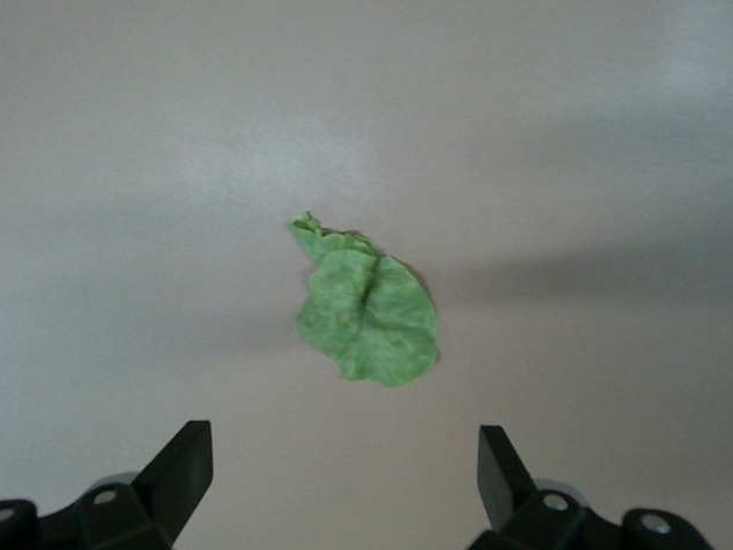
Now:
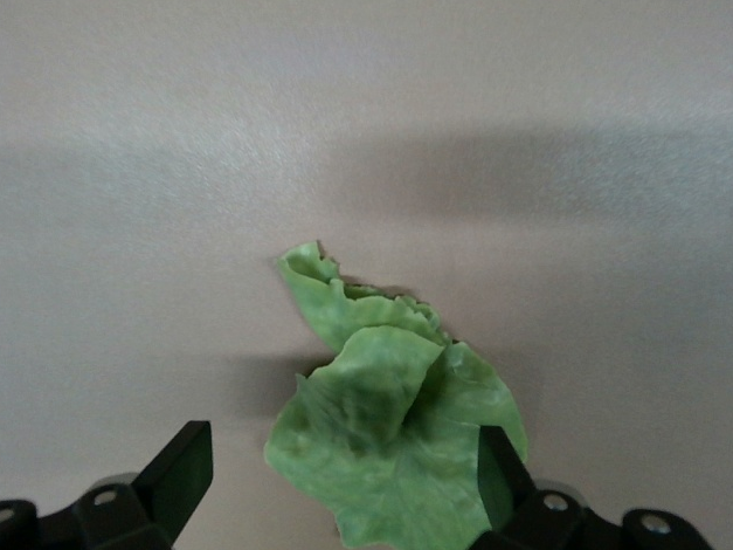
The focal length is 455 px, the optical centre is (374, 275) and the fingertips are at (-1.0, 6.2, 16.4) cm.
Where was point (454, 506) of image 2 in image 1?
[393, 344]
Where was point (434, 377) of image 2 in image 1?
[375, 276]
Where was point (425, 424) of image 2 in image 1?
[374, 302]
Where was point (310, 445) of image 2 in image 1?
[315, 319]
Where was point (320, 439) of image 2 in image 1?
[319, 315]
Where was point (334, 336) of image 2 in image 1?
[320, 259]
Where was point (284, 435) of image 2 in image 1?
[302, 317]
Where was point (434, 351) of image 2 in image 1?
[370, 260]
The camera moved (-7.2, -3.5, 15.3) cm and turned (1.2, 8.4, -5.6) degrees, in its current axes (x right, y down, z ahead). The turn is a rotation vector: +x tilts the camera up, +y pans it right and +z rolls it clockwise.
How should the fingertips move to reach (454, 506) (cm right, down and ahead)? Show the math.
In image 1: (393, 344)
Lens distortion: small
Without the rotation = (393, 344) rotated by (-1.2, -8.4, 5.6) degrees = (319, 352)
Parallax in y = 352 - 506 = -154 px
Pixels from centre = 352 - 275 = 77 px
Depth = (focal length * move down - pixels from centre * move ahead) / parallax = (455 * (-3.5) - 77 * 15.3) / (-154) = (-1592.5 - 1178.1) / (-154) = -2770.6 / (-154) = 18.0 cm
Right of the camera = (x - centre x) * depth / focal length = (454 - 374) * 18.0 / 455 = 3.2 cm
Down from the camera = (y - centre y) * depth / focal length = (506 - 275) * 18.0 / 455 = 9.1 cm
Offset = (right, down, depth) - fingertips = (3.2, 9.1, 18.0) - (-1.0, 6.2, 16.4) = (4.2, 2.9, 1.6) cm
Would closing now pinch that exact spot? no
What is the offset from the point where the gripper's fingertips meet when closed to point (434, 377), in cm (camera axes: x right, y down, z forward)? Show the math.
In image 1: (375, 276)
Lens distortion: small
Without the rotation = (375, 276) rotated by (-1.2, -8.4, 5.6) degrees = (307, 282)
Parallax in x = 307 - 434 = -127 px
Pixels from centre = 307 - 374 = -67 px
Depth = (focal length * move right - pixels from centre * move ahead) / parallax = (455 * (-7.2) - (-67) * 15.3) / (-127) = (-3276 - (-1025.1)) / (-127) = -2250.9 / (-127) = 17.7 cm
Right of the camera = (x - centre x) * depth / focal length = (434 - 374) * 17.7 / 455 = 2.3 cm
Down from the camera = (y - centre y) * depth / focal length = (377 - 275) * 17.7 / 455 = 4.0 cm
Offset = (right, down, depth) - fingertips = (2.3, 4.0, 17.7) - (-1.0, 6.2, 16.4) = (3.3, -2.2, 1.3) cm
Would closing now pinch that exact spot? no
